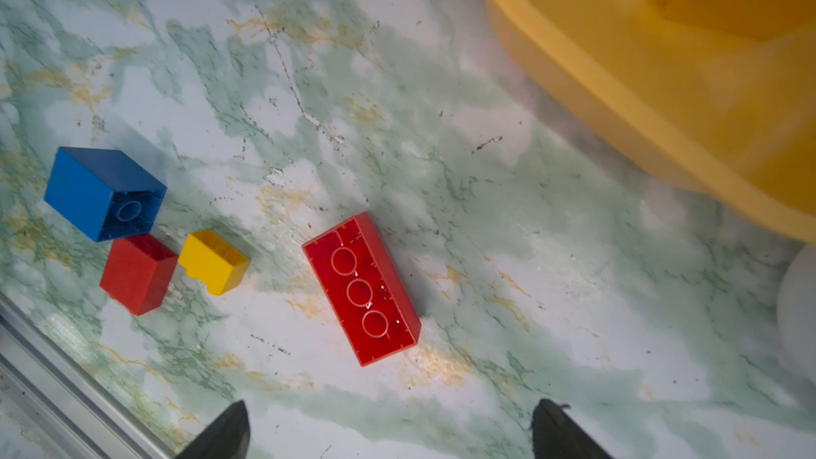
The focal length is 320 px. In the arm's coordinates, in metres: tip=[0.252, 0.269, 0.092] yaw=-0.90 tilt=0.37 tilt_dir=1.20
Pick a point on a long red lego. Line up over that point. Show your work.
Long red lego: at (349, 259)
Where the gripper would land: (408, 329)
Gap right in the image ≈ -0.028 m
Gap up in the image ≈ 0.030 m
Image right, in the arm's axes = (cos(yaw), sin(yaw)) = (cos(-0.90), sin(-0.90)) = (0.622, -0.783)
Image up, in the arm's axes = (-sin(yaw), cos(yaw)) = (0.783, 0.622)
Move = gap right × image right + gap up × image up = -0.028 × (0.622, -0.783) + 0.030 × (0.783, 0.622) = (0.006, 0.041) m
Target = tip + move = (0.252, 0.269) + (0.006, 0.041) = (0.258, 0.310) m
Distance to move = √(0.006² + 0.041²) = 0.041 m
Lined up before the move (within 0.02 m)? 0.041 ≥ 0.02, so no
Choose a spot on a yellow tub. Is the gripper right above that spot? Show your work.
Yellow tub: at (708, 103)
Where the gripper would land: (408, 329)
Gap right in the image ≈ 0.118 m
Gap up in the image ≈ 0.094 m
Image right, in the arm's axes = (cos(yaw), sin(yaw)) = (cos(-0.90), sin(-0.90)) = (0.622, -0.783)
Image up, in the arm's axes = (-sin(yaw), cos(yaw)) = (0.783, 0.622)
Move = gap right × image right + gap up × image up = 0.118 × (0.622, -0.783) + 0.094 × (0.783, 0.622) = (0.147, -0.034) m
Target = tip + move = (0.252, 0.269) + (0.147, -0.034) = (0.399, 0.235) m
Distance to move = √(0.147² + (-0.034)²) = 0.151 m
Lined up (within 0.02 m)? 0.151 ≥ 0.02, so no
